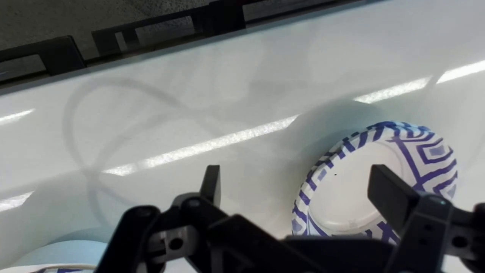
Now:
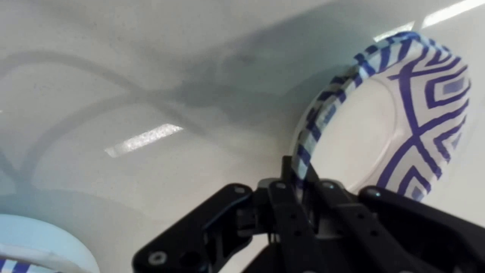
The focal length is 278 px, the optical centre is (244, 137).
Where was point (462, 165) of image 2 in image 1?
hidden
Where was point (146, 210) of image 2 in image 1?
hidden
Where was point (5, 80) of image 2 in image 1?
[119, 154]
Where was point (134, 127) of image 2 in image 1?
[192, 187]
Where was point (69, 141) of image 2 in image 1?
[149, 193]
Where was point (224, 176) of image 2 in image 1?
hidden
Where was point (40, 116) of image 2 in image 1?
[134, 176]
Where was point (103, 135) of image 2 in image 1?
[171, 191]
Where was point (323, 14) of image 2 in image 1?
[334, 121]
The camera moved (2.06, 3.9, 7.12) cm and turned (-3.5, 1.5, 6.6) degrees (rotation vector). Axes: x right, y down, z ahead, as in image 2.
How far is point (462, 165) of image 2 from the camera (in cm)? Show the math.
Match in image 1: hidden, so can't triangulate
Depth by eye ≈ 28.1 cm
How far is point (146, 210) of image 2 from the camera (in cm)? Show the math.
Match in image 1: hidden, so can't triangulate
Depth by eye ≈ 19.5 cm
